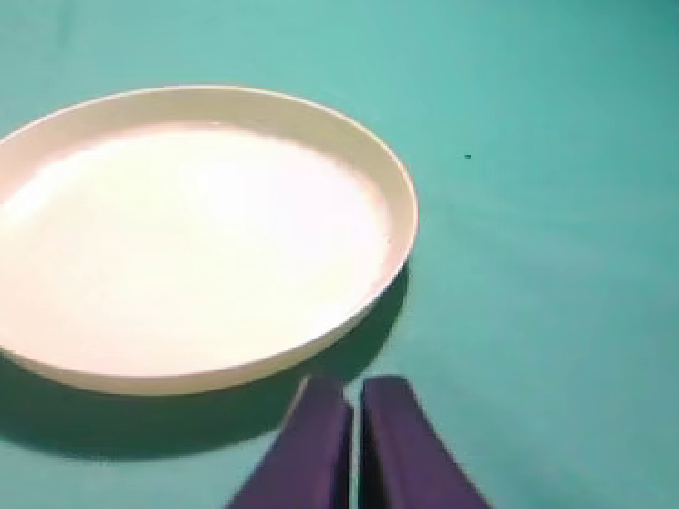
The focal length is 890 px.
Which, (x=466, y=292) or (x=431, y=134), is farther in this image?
(x=431, y=134)

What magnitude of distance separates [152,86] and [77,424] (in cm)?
21.8

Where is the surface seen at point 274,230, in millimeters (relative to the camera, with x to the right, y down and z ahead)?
(-27, -10, 371)

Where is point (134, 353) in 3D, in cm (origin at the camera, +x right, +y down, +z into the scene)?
(-7.2, 3.4, 31.9)

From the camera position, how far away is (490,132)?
435 millimetres

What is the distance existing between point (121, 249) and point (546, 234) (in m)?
0.175

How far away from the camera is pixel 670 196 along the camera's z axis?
39.7 cm

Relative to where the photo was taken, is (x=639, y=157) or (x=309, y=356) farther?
(x=639, y=157)

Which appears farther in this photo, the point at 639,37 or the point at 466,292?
the point at 639,37

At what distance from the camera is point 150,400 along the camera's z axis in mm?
307

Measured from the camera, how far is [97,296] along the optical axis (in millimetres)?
340

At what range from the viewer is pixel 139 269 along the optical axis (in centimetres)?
35.3

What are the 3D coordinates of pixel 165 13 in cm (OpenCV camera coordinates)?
(-10.5, -14.4, 52.9)

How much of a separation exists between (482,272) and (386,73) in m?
0.163

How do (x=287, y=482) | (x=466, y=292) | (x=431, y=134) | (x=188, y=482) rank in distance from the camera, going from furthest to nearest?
(x=431, y=134)
(x=466, y=292)
(x=188, y=482)
(x=287, y=482)

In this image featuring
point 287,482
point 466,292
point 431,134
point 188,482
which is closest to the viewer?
point 287,482

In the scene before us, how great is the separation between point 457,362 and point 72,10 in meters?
0.345

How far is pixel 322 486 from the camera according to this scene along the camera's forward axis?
3.49 inches

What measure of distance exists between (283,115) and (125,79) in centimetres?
10.7

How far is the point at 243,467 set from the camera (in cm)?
28.7

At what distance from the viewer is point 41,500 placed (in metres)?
0.279

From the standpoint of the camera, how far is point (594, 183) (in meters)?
0.404

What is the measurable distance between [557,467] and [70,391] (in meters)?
0.162
